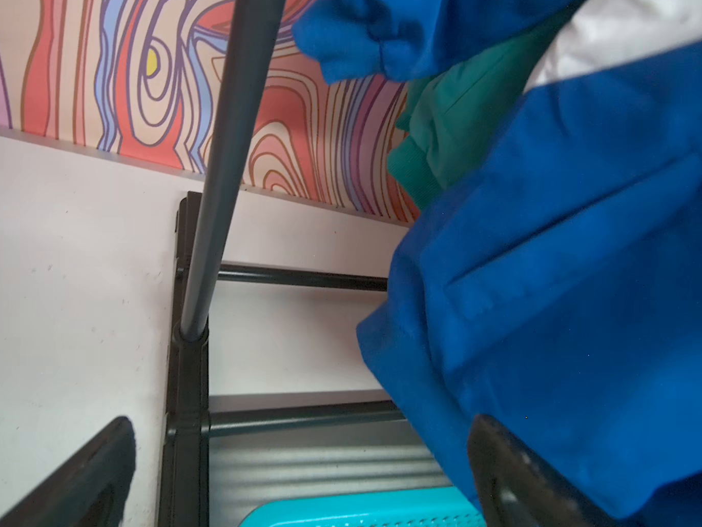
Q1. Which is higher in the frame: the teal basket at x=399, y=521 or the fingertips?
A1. The fingertips.

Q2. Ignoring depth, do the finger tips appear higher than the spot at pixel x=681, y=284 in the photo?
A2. No.

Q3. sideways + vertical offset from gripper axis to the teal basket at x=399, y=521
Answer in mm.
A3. 70 millimeters right; 189 millimeters down.

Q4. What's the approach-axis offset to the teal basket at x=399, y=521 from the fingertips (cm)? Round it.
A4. About 7 centimeters.

